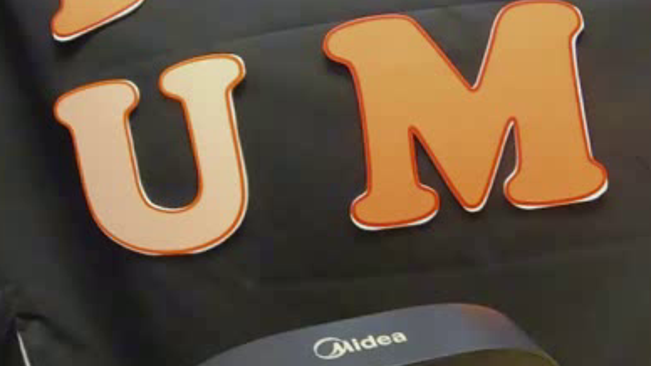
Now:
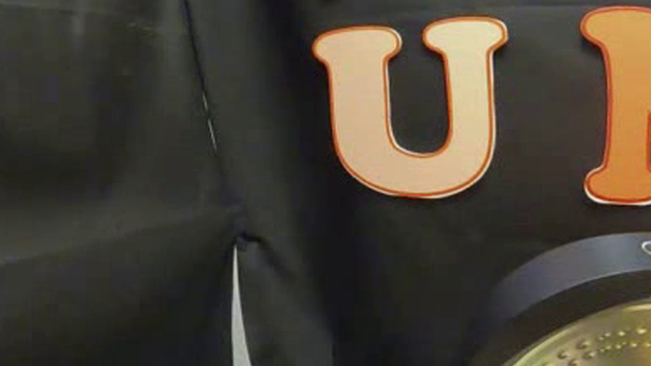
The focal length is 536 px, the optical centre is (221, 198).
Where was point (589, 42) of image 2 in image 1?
[335, 62]
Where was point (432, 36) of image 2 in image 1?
[168, 82]
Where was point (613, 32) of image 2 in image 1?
[359, 47]
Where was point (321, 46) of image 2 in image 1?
[61, 108]
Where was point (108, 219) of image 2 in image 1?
out of view
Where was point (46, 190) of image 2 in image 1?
out of view
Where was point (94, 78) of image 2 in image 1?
out of view
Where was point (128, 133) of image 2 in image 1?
out of view
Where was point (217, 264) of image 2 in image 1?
out of view
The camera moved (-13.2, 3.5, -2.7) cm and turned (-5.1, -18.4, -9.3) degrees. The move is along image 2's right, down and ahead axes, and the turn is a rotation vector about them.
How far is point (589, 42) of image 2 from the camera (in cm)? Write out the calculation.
In image 1: (335, 62)
Lens distortion: too large to triangulate
Estimated depth ≈ 61.6 cm
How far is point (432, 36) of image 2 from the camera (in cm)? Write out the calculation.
In image 1: (168, 82)
Lens distortion: too large to triangulate
Estimated depth ≈ 78.5 cm
